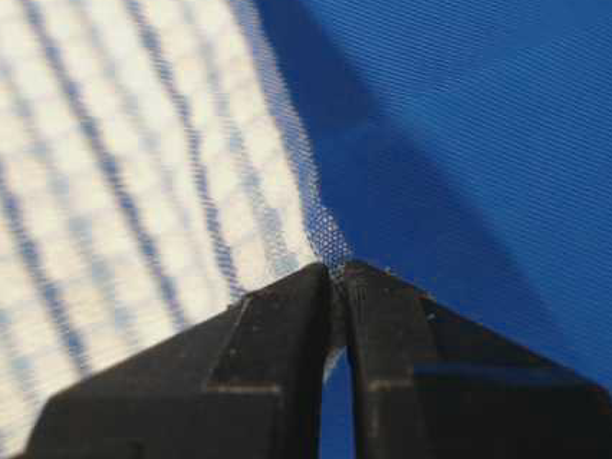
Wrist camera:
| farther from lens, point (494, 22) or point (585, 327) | point (494, 22) |
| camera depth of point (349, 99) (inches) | 9.7 |
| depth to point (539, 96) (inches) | 9.6 |
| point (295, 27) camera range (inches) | 10.0 |
